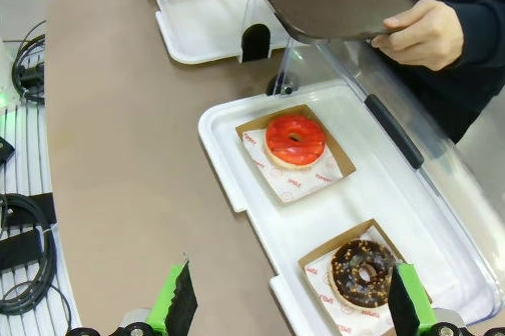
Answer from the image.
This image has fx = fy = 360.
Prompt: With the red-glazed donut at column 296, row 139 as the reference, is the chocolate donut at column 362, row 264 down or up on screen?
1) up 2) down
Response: 2

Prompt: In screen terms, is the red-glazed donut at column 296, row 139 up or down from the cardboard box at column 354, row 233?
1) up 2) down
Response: 1

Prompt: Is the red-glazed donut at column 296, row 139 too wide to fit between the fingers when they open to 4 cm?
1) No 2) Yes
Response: 2

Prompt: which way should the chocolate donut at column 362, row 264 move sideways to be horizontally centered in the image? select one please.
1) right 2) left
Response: 2

